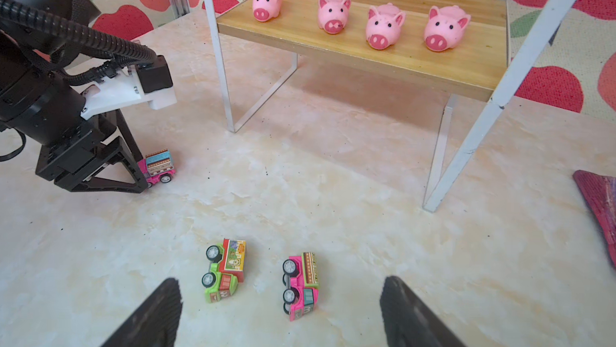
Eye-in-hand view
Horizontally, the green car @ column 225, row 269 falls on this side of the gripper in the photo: left
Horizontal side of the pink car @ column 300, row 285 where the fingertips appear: left
